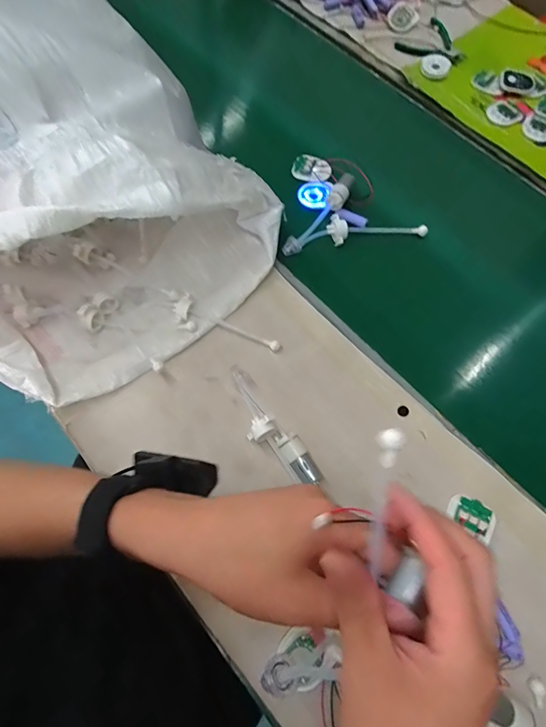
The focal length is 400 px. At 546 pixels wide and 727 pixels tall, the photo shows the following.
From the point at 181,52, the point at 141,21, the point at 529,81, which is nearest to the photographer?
the point at 529,81

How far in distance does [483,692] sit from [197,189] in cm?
42.5

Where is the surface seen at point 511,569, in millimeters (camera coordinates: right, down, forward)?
(255, 221, 424)

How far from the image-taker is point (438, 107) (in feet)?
2.256

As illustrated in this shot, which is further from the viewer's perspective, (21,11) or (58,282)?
(58,282)

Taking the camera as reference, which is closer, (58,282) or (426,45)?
(58,282)

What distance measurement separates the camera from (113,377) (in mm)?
479

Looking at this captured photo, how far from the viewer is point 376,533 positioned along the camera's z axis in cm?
23.1

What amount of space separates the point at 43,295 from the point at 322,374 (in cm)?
38.4

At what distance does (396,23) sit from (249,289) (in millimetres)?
666

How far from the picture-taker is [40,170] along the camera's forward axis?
364 mm

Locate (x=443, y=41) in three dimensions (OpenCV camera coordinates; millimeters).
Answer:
(316, -600, 737)

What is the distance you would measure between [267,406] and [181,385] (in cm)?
10.7

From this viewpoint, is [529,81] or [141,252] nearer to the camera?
[141,252]

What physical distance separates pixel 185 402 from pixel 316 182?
0.404 metres

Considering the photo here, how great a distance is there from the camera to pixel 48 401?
45.6cm

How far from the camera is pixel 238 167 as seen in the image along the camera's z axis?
0.485 m

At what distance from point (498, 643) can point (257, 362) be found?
1.229 feet

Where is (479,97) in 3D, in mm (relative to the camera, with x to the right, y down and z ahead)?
(361, -466, 692)

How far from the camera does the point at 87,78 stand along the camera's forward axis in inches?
16.79

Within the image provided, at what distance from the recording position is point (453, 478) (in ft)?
1.486

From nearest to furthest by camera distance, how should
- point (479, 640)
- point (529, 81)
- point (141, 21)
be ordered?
point (479, 640), point (529, 81), point (141, 21)

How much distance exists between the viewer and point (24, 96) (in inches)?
16.35
